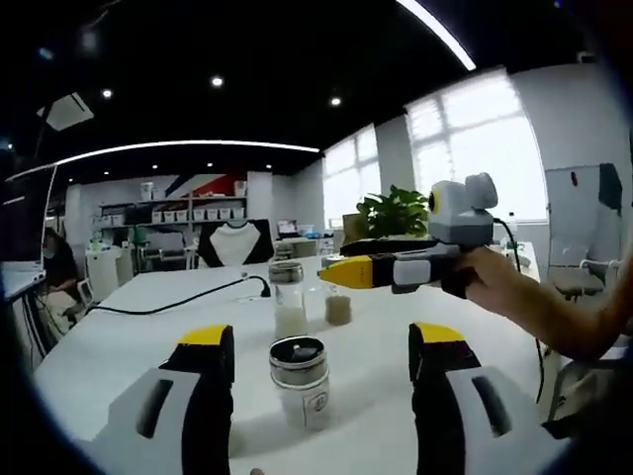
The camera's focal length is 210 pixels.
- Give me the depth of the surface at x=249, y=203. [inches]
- 193.4 in
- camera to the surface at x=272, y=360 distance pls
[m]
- 0.126 m
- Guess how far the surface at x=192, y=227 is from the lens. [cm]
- 418.1 cm
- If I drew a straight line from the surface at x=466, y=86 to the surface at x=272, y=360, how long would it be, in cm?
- 300.7 cm
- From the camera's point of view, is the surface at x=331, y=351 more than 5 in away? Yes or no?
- Yes
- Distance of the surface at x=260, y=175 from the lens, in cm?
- 515.5 cm
